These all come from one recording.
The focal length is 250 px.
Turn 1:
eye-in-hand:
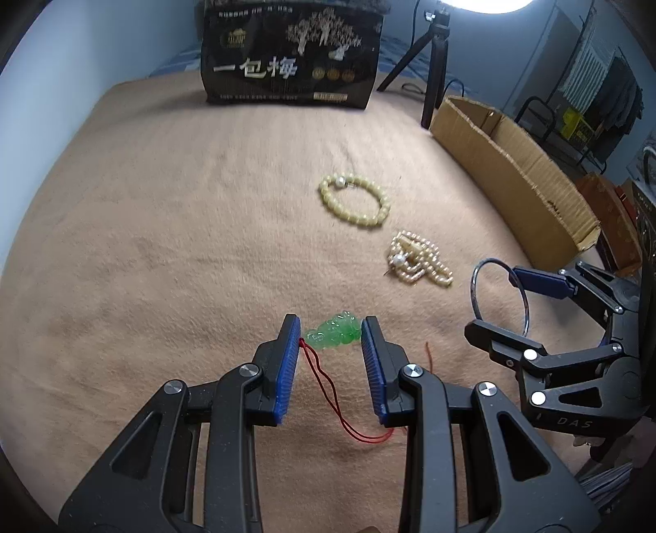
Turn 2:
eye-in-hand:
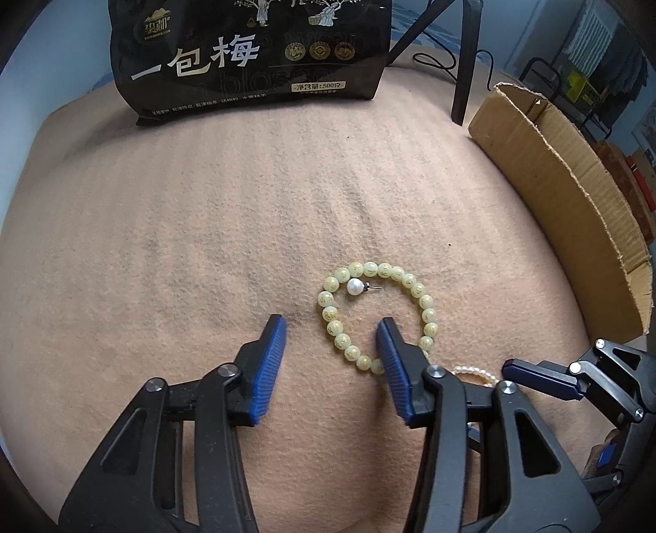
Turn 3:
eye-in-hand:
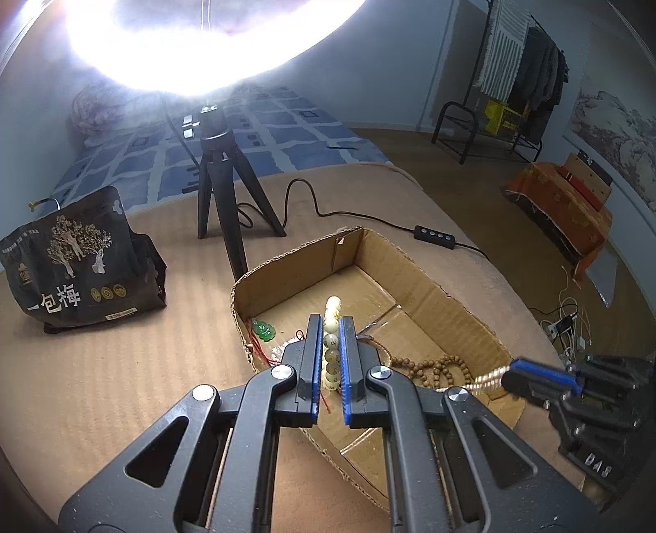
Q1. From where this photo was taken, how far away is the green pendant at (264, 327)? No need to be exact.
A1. 24 cm, roughly.

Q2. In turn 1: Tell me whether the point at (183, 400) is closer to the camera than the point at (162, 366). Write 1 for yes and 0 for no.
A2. 1

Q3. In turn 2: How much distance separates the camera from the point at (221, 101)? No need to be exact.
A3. It's roughly 17 cm from the lens.

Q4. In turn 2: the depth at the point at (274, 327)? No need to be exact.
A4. Close to 10 cm.

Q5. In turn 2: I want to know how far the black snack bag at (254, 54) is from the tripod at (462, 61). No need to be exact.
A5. Looks like 20 cm.

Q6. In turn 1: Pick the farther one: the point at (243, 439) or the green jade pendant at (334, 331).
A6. The green jade pendant at (334, 331) is deeper.

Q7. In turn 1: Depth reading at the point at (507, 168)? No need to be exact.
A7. Roughly 21 cm from the viewpoint.

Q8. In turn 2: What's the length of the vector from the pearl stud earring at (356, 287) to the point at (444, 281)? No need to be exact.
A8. Straight line: 5 cm.

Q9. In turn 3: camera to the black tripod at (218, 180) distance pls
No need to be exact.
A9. I'd say 21 cm.

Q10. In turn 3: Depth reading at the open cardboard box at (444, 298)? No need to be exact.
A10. The depth is 23 cm.

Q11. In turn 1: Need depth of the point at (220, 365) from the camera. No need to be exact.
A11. Close to 13 cm.

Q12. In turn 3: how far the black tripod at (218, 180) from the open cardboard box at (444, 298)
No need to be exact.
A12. About 25 cm, straight-line.

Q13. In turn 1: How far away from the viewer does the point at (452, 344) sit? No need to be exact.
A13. Roughly 16 cm from the viewpoint.

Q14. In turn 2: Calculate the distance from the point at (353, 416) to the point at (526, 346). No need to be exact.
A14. About 12 cm apart.

